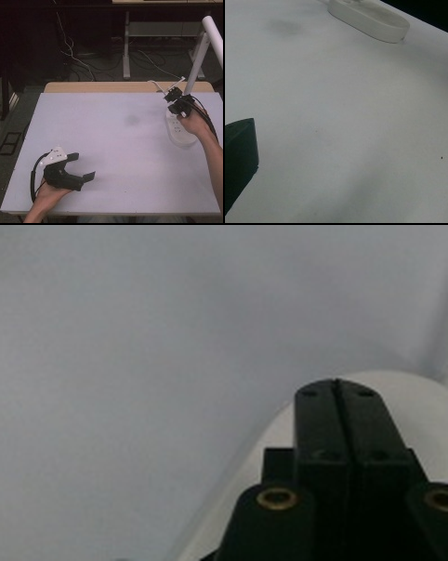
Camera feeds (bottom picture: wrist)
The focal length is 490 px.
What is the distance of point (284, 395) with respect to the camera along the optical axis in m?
0.176

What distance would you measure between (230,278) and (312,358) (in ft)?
0.140

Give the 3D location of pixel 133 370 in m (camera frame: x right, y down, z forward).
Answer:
(-0.030, -0.008, 0.171)

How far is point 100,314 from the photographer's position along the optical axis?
17.4 cm

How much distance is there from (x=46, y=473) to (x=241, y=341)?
0.078 metres

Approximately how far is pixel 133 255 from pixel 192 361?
1.74 inches

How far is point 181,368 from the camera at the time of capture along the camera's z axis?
0.569ft

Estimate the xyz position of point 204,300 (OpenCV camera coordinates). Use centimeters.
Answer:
(-0.7, -3.4, 18.0)

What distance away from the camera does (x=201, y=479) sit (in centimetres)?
16.6

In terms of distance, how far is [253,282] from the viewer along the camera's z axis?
184 millimetres

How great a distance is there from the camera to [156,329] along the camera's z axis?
0.175m

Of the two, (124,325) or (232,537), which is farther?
(124,325)

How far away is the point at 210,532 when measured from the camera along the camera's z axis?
0.127m

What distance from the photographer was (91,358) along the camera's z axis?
0.170m

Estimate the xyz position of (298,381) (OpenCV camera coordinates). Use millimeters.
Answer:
(28, -4, 178)

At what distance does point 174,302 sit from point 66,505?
0.251 ft

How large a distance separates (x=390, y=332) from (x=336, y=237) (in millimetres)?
44

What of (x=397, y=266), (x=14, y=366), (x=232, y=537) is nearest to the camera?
(x=232, y=537)

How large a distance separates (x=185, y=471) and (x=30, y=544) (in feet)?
0.166

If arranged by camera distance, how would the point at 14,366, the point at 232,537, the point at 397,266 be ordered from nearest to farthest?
the point at 232,537, the point at 14,366, the point at 397,266

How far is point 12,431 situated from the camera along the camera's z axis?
163 mm

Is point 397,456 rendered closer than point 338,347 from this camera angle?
Yes
